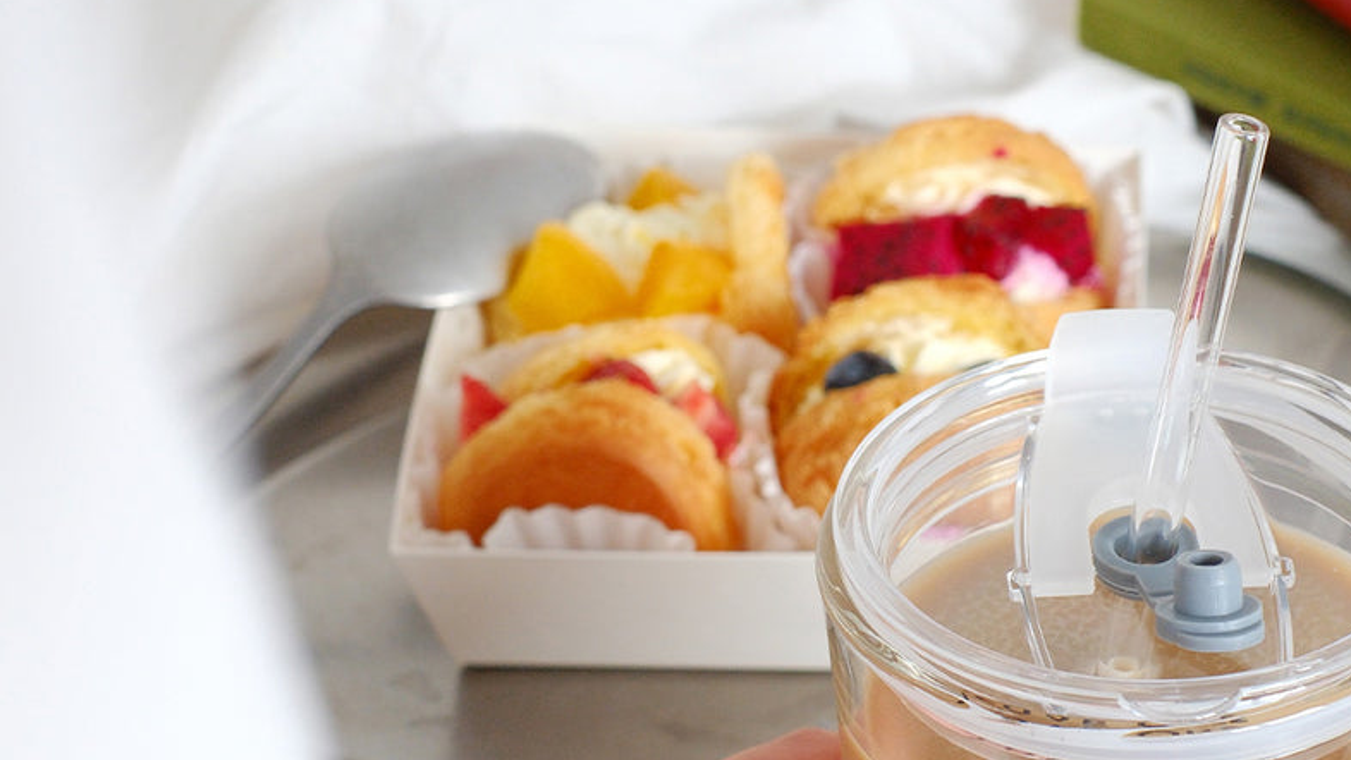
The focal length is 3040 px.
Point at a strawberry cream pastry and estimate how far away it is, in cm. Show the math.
Pixel: (600, 434)
Edge pixels: (452, 454), (734, 422)
Span in the image = √((734 - 452)² + (454 - 422)²) = 284 px
Real span ≈ 5.2 cm
Distance = focal length · real span / span in the image = 3040 · 5.2 / 284 = 55.7 cm
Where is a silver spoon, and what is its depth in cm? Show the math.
Pixel: (427, 238)
Edge pixels: (219, 432), (568, 140)
Span in the image = √((568 - 219)² + (432 - 140)²) = 455 px
Real span ≈ 9.5 cm
Distance = focal length · real span / span in the image = 3040 · 9.5 / 455 = 63.5 cm
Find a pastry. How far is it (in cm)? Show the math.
Pixel: (660, 258)
Edge pixels: (485, 305), (788, 234)
Span in the image = √((788 - 485)² + (305 - 234)²) = 311 px
Real span ≈ 6.3 cm
Distance = focal length · real span / span in the image = 3040 · 6.3 / 311 = 61.6 cm
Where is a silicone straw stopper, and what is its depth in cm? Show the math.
Pixel: (1183, 588)
Edge pixels: (1095, 535), (1262, 638)
Span in the image = √((1262 - 1095)² + (638 - 535)²) = 196 px
Real span ≈ 2.5 cm
Distance = focal length · real span / span in the image = 3040 · 2.5 / 196 = 38.8 cm
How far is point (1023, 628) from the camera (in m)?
0.399
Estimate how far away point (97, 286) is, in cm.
26.8
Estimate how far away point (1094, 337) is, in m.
0.410
